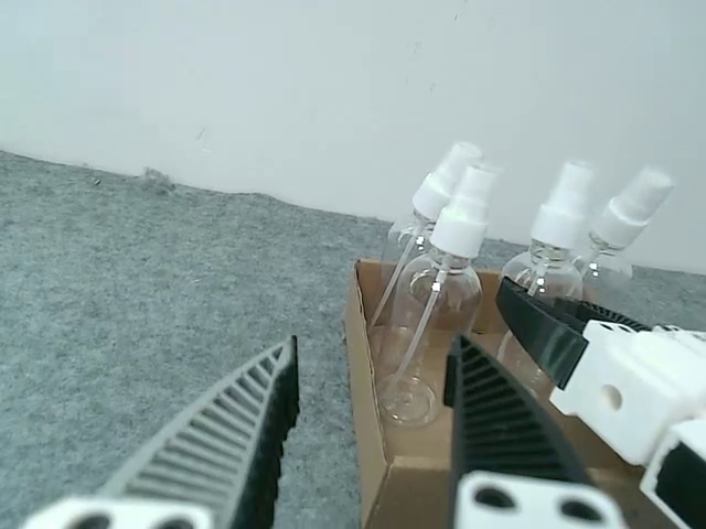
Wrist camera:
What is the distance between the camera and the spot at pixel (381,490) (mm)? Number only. 201
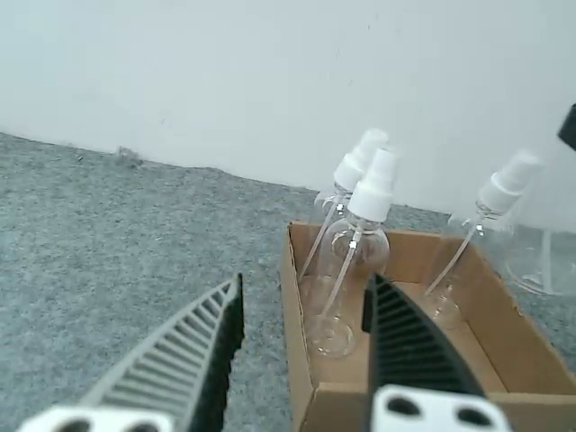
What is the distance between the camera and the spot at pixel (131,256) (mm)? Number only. 336
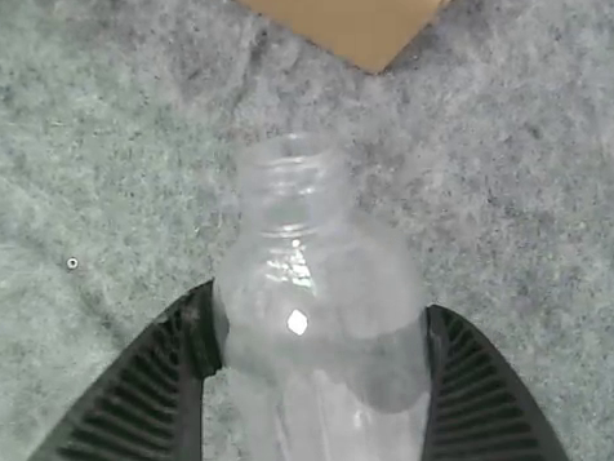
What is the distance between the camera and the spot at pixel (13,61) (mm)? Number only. 165
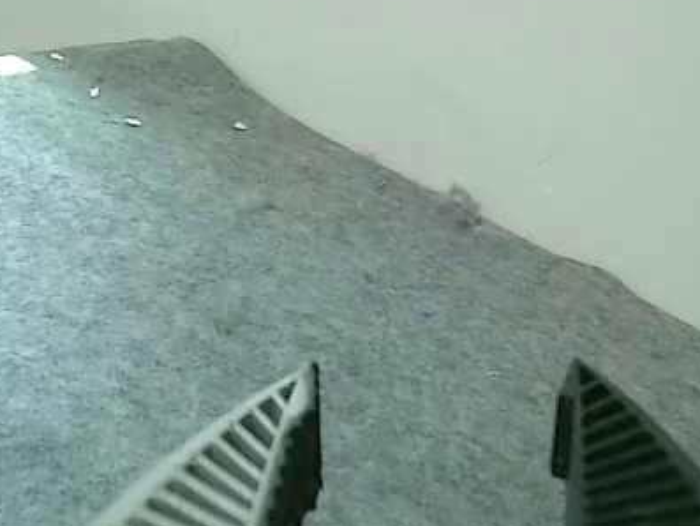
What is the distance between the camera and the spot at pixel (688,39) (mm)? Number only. 411
